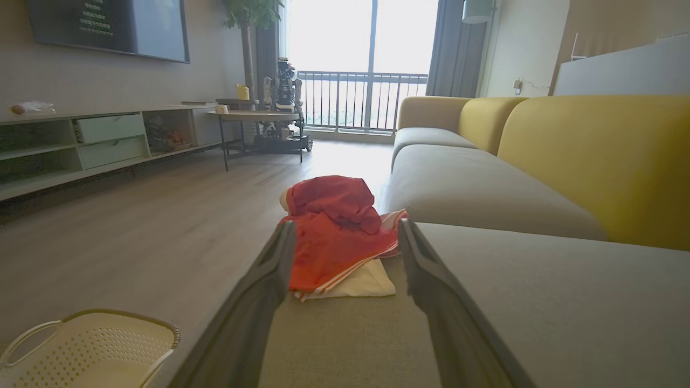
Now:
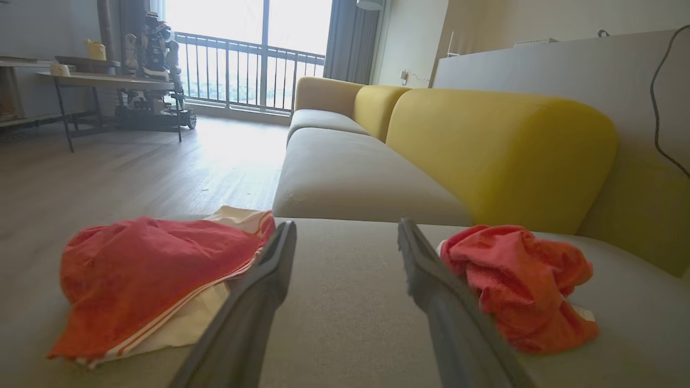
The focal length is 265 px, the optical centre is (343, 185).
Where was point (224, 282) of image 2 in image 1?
[379, 258]
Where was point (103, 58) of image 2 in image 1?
[247, 98]
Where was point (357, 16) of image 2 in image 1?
[462, 31]
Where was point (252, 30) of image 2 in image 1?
[360, 61]
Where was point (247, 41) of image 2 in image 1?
[355, 71]
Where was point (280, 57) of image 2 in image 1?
[384, 82]
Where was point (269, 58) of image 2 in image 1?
[374, 83]
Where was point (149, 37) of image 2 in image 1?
[280, 78]
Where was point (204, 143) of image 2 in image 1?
[319, 163]
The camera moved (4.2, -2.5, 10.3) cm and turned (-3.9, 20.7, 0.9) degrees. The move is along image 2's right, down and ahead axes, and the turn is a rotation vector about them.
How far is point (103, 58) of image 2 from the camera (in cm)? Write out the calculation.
Same point in image 1: (247, 98)
Lens distortion: too large to triangulate
Depth by eye ≈ 215.5 cm
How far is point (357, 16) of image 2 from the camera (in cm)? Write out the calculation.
Same point in image 1: (462, 31)
Lens distortion: small
Corrected for the turn = (462, 31) rotated by (3.9, -20.7, -0.9) degrees = (359, 20)
Disparity in y = 20 - 16 = 4 px, too small to triangulate
Depth by eye ≈ 307.5 cm
